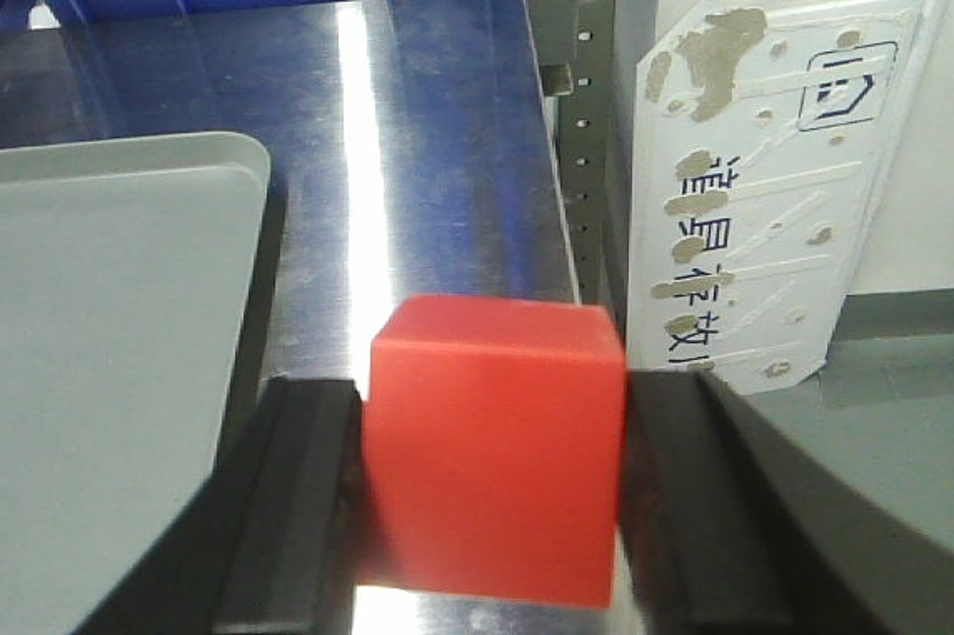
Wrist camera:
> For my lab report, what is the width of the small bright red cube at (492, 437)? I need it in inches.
The width across the small bright red cube at (492, 437) works out to 1.2 inches.
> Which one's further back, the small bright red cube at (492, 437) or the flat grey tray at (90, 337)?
Of the small bright red cube at (492, 437) and the flat grey tray at (90, 337), the more distant from the viewpoint is the flat grey tray.
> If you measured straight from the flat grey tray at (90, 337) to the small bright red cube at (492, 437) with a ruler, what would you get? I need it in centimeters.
Going straight from the flat grey tray at (90, 337) to the small bright red cube at (492, 437) covers 29.4 centimeters.
